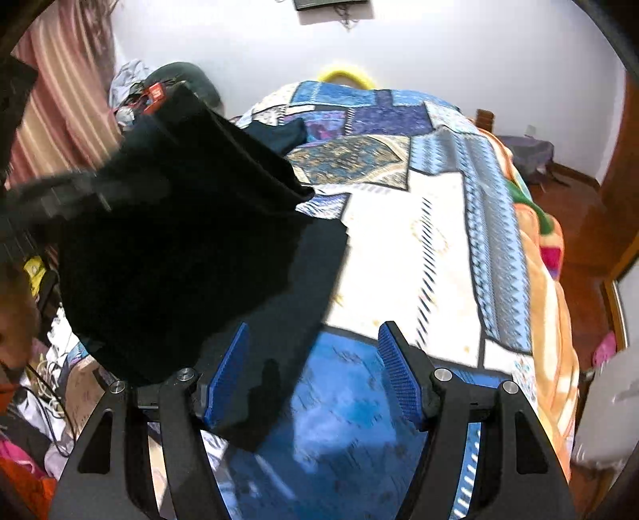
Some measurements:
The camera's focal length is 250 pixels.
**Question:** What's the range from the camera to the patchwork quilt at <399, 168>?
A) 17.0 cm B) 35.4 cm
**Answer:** B)

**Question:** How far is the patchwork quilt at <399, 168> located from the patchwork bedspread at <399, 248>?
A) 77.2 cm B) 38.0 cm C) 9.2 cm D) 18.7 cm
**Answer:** D)

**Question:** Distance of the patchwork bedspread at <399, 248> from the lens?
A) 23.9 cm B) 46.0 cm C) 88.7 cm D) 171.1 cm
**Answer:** A)

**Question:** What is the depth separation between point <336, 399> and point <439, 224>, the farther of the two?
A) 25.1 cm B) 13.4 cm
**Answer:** B)

